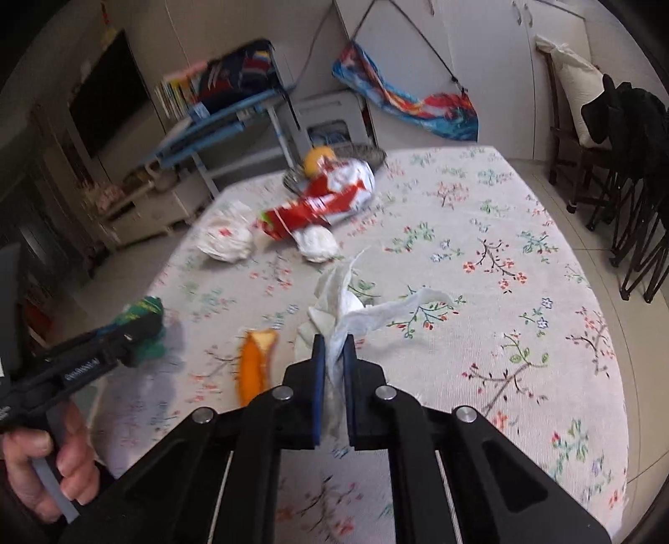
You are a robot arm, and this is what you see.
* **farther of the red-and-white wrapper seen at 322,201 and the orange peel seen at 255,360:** the red-and-white wrapper
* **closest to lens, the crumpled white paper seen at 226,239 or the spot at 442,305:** the spot at 442,305
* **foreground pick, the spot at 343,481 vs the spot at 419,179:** the spot at 343,481
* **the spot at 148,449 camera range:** 14 cm
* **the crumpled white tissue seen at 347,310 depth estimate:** 13 cm
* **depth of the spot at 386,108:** 88 cm
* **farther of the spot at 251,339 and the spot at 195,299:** the spot at 195,299
